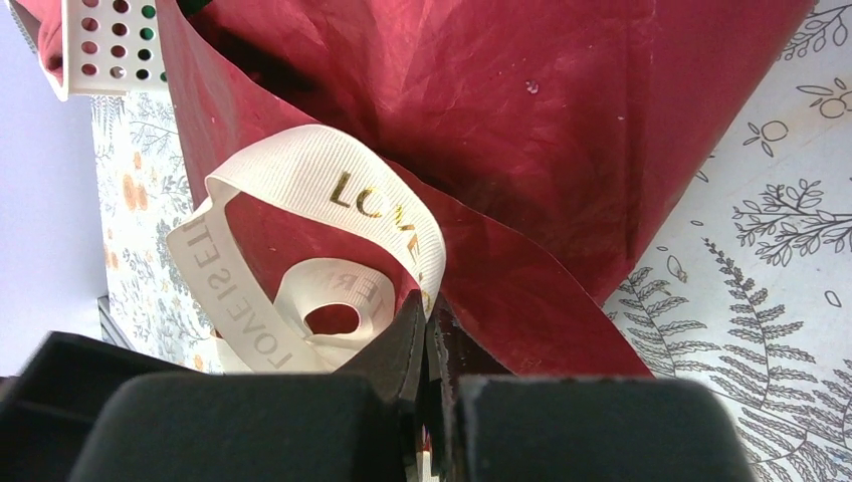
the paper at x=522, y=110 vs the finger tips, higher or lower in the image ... higher
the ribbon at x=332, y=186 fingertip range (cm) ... 5
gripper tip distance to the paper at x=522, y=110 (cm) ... 7
